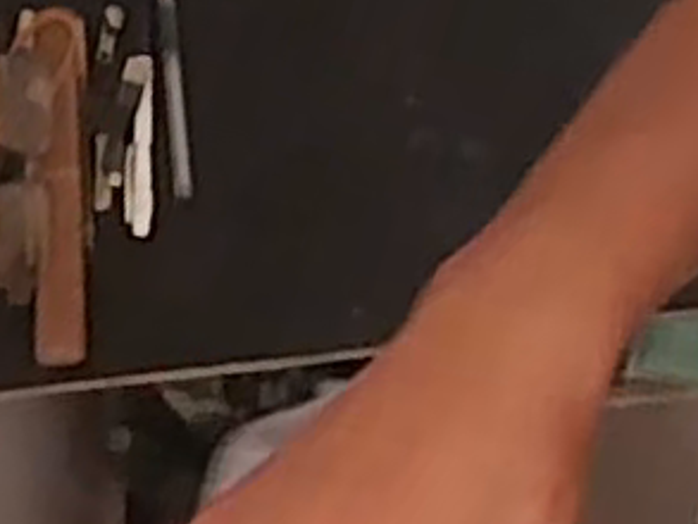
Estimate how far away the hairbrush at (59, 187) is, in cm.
73.9
